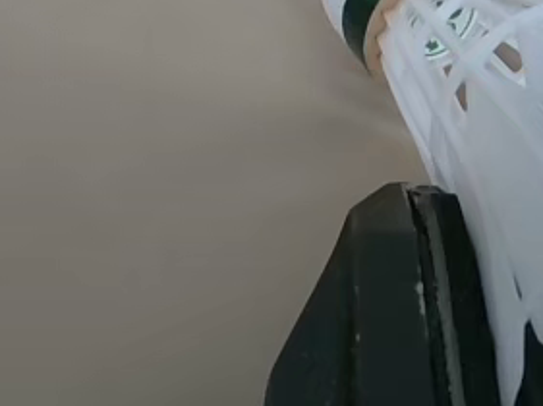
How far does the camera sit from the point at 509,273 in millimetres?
69

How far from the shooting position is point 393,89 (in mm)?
101

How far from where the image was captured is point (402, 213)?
8.0 cm

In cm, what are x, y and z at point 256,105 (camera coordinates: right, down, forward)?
(-0.2, -1.4, 10.5)

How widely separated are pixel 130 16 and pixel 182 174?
0.088ft

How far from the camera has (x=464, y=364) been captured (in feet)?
0.21

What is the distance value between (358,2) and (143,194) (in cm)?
3.9

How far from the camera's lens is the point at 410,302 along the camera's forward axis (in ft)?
0.21

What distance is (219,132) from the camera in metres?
0.10

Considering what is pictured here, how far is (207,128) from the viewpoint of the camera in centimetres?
10.3

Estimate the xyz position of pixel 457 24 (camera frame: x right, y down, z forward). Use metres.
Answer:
(0.024, -0.023, 0.093)

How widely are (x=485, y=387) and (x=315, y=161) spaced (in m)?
0.04

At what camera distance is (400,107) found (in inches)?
3.96

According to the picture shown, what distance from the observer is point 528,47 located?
0.280 ft

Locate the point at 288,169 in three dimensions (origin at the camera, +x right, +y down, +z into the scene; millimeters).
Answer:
(3, -5, 100)

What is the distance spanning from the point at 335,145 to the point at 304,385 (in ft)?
0.15
